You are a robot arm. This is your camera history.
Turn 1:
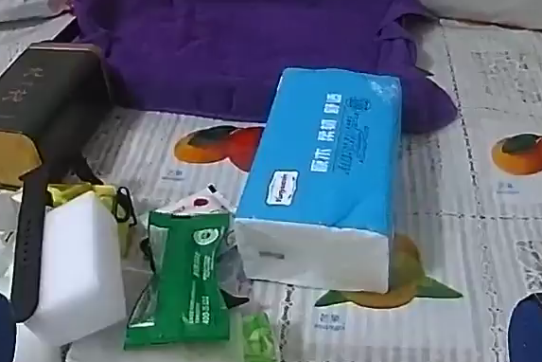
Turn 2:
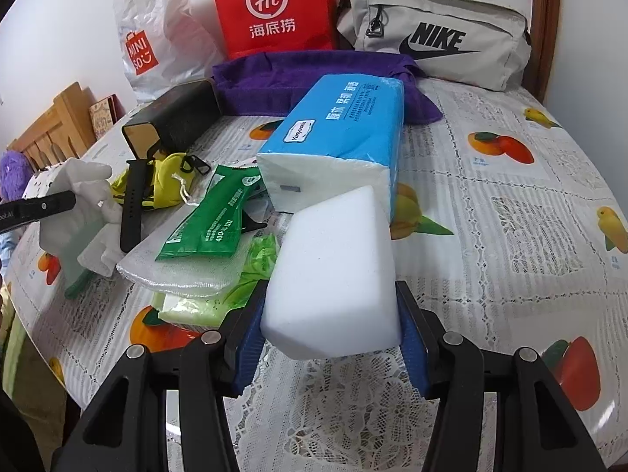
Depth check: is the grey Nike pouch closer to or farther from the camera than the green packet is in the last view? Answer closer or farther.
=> farther
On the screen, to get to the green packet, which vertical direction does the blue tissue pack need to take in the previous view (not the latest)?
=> down
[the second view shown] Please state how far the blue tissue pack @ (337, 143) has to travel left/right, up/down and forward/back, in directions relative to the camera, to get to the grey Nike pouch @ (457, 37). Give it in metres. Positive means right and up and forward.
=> 0.207, 0.255, 0.175
